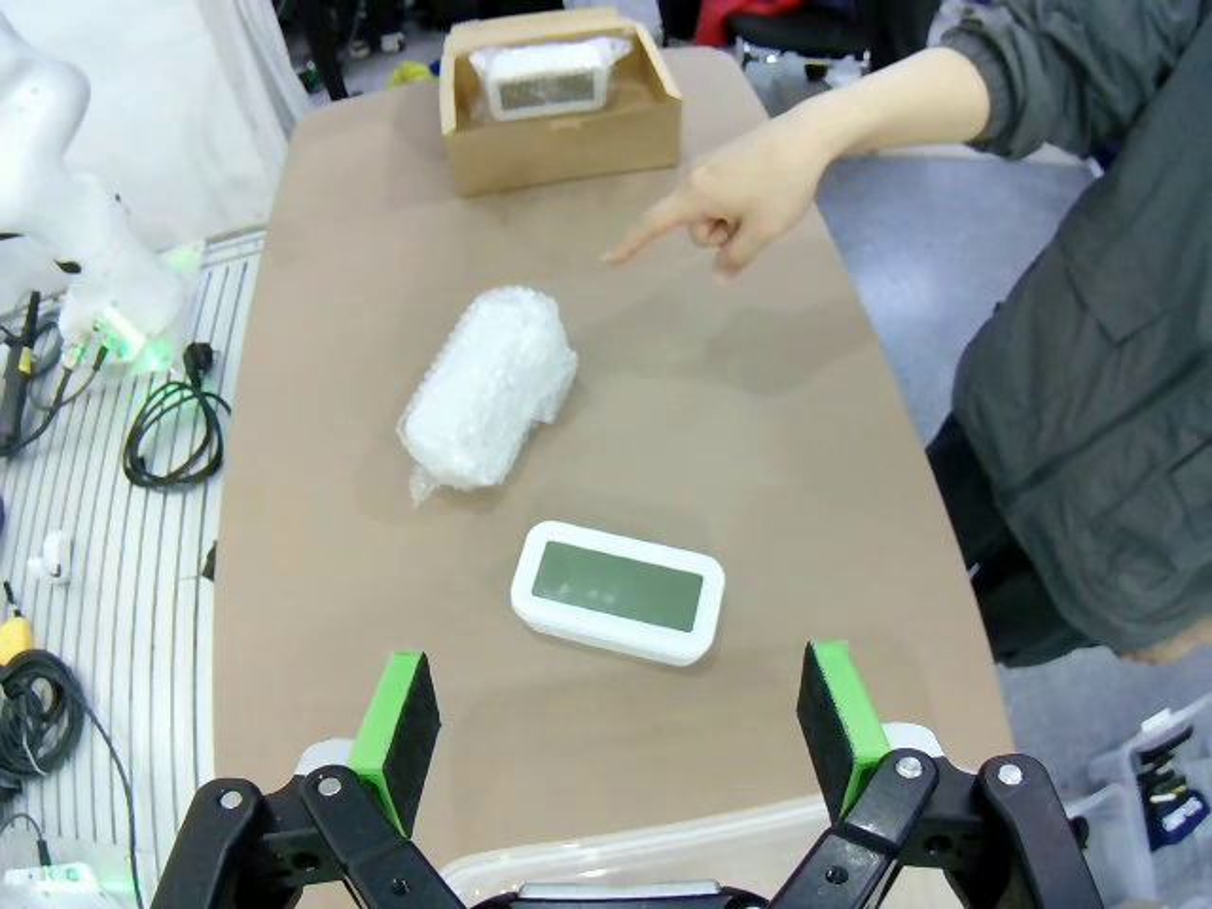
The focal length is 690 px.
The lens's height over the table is 477 mm.
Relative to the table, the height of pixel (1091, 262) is 146 mm.
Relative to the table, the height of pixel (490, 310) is 80 mm.
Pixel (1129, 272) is 174 mm above the table.
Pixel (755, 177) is 192 mm above the table.
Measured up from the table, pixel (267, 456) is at 0 mm.
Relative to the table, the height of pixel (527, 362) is 74 mm.
